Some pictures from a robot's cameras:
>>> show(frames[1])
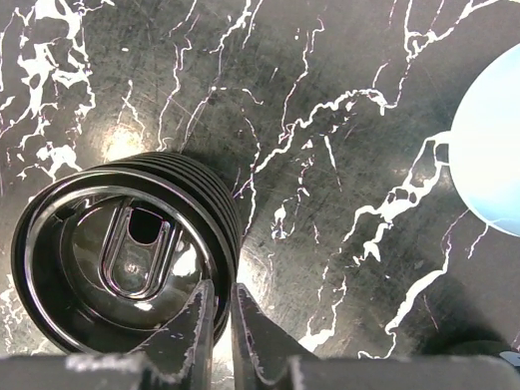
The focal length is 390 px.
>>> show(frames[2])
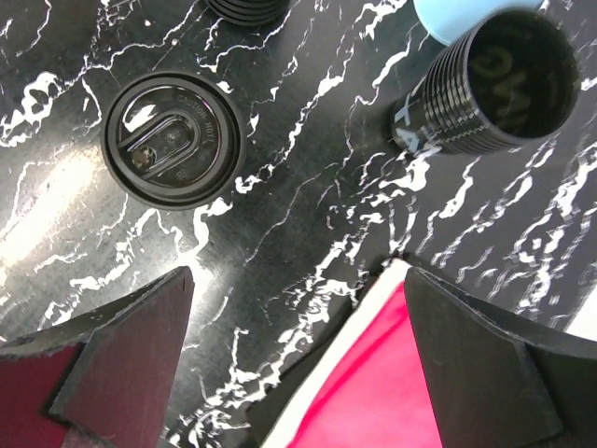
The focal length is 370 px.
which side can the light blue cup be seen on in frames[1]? right
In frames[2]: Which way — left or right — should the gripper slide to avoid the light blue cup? left
